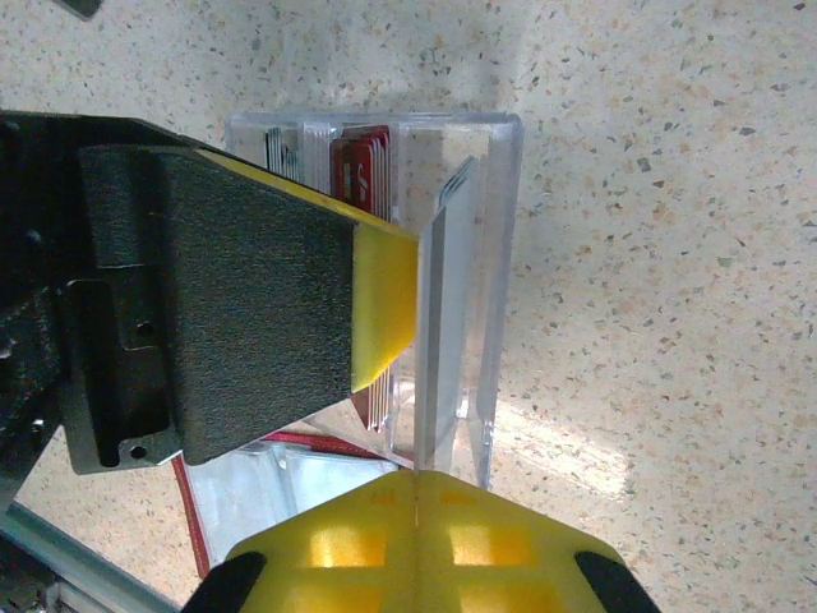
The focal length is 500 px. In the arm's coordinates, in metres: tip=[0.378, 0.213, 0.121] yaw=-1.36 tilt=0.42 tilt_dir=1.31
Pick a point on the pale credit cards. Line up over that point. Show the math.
Pale credit cards: pixel (435, 319)
Going straight down, the gripper lands at: (522, 329)
Gap right in the image ~ -0.006 m
Gap up in the image ~ 0.027 m
Image right, in the arm's axes = (cos(yaw), sin(yaw)) = (cos(-1.36), sin(-1.36)) = (0.209, -0.978)
Image up, in the arm's axes = (-sin(yaw), cos(yaw)) = (0.978, 0.209)
Move = gap right * image right + gap up * image up = -0.006 * (0.209, -0.978) + 0.027 * (0.978, 0.209) = (0.025, 0.012) m
New position = tip + move = (0.378, 0.213) + (0.025, 0.012) = (0.403, 0.225) m
Distance to move = sqrt(0.025**2 + 0.012**2) = 0.028 m
Lined up before the move (within 0.02 m)? 0.028 >= 0.02, so no
